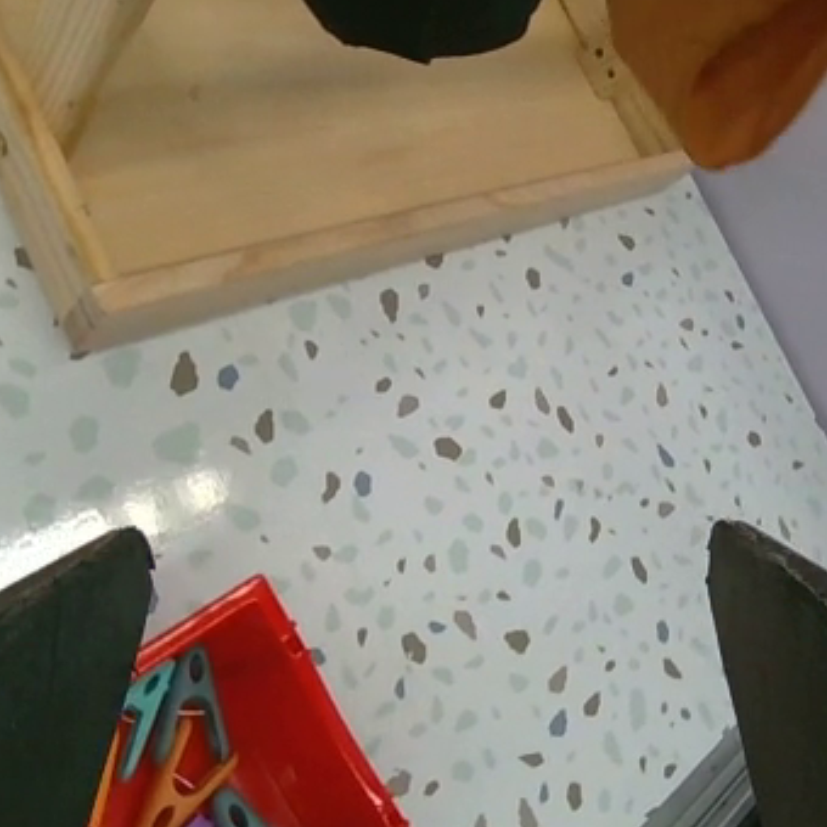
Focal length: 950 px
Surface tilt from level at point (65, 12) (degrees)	89°
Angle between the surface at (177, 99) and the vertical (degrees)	89°
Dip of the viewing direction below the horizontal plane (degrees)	51°
